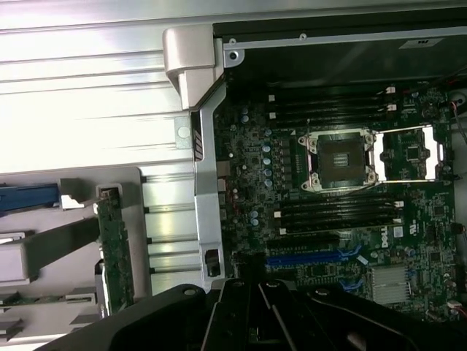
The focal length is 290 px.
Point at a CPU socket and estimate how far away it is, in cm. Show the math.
Position in the image: (341, 157)
Edges: (307, 162), (373, 158)
Size in pixels = √((373 − 307)² + (162 − 158)²) = 66 px
Real size ≈ 8.2 cm
Depth = focal length × real size / size in pixels = 290 × 8.2 / 66 = 36.0 cm
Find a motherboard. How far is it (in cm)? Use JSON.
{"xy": [336, 188], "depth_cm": 35.2}
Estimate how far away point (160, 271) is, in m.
0.373
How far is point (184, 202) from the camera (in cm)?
36.9
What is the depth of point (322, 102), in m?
0.348
